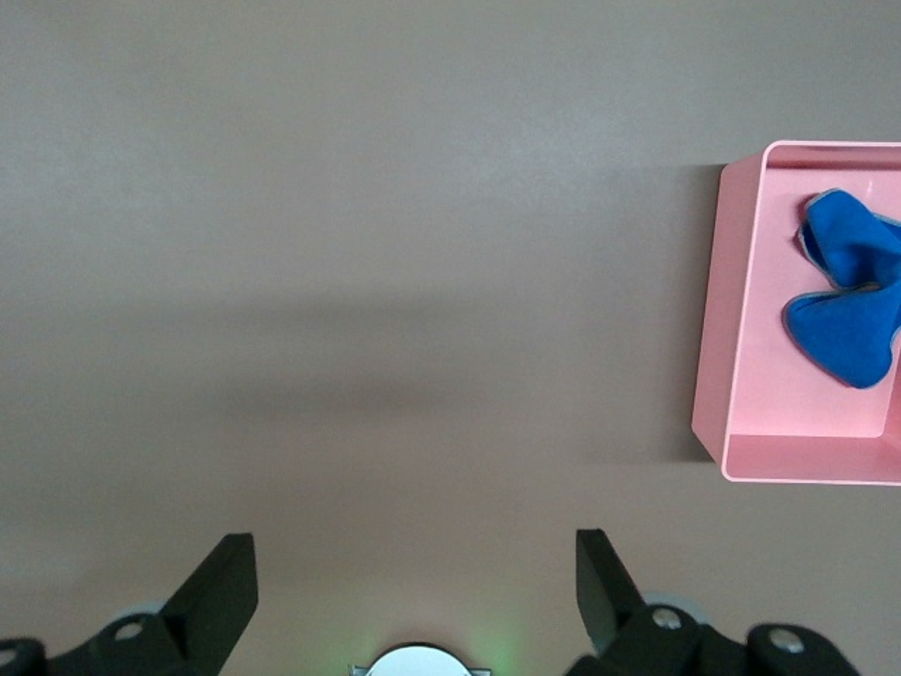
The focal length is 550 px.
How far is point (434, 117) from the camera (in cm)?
56.7
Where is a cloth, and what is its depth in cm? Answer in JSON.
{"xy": [843, 288], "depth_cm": 57.4}
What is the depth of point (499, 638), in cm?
70.2
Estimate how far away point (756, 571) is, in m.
0.670
